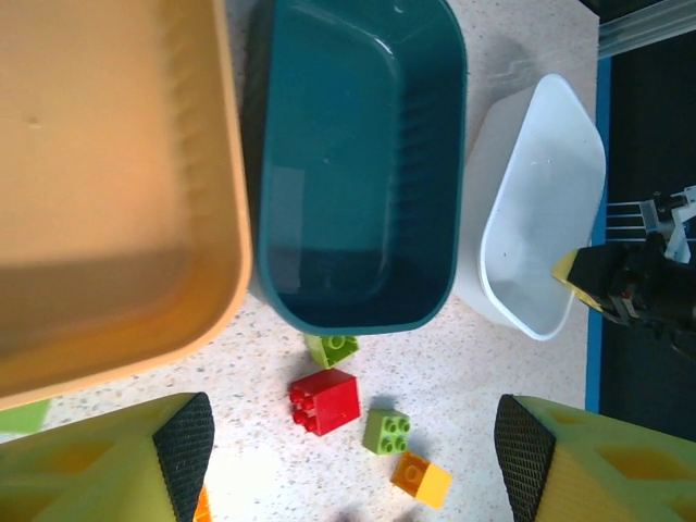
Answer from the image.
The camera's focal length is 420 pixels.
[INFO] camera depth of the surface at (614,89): 0.64m
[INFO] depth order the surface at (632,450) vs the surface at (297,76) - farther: the surface at (297,76)
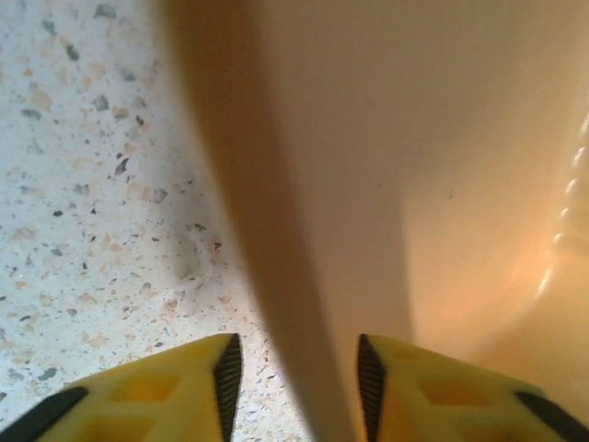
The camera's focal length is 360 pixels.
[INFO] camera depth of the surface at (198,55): 0.08m
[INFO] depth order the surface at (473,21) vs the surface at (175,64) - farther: the surface at (473,21)
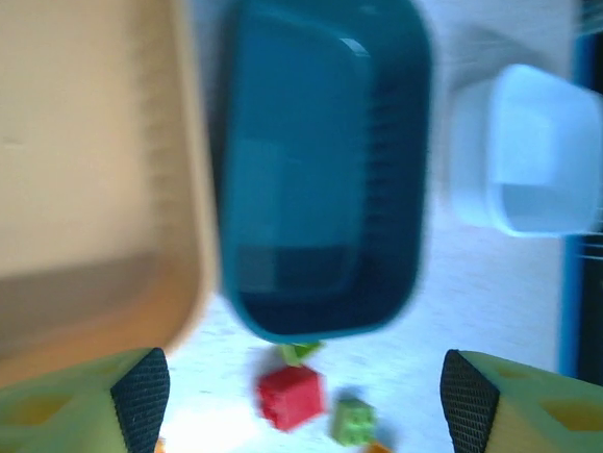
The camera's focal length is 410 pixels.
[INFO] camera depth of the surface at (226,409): 0.30m
